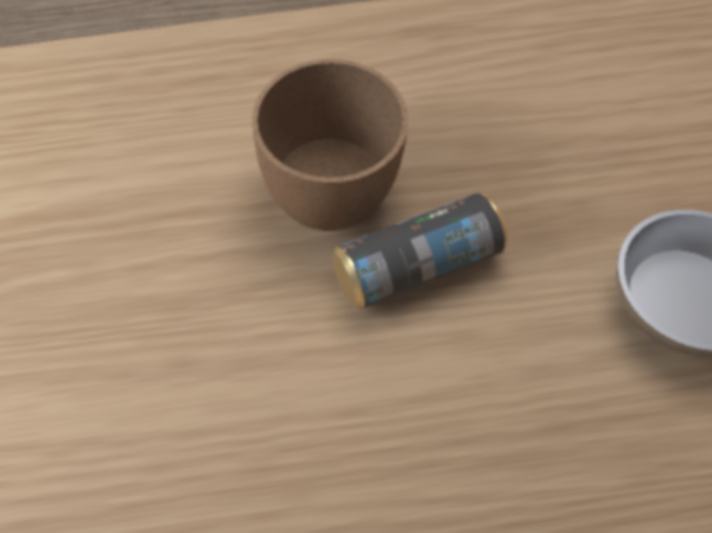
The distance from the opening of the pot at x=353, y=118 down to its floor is 88mm.
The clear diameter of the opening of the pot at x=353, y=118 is 115mm.
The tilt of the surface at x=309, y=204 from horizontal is 85 degrees.
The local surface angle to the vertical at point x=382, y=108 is 3 degrees.
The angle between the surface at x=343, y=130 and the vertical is 18 degrees.
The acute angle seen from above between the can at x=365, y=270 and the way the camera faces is 61 degrees.
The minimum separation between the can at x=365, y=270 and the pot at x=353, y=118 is 20mm.
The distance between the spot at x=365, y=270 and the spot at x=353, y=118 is 162mm.
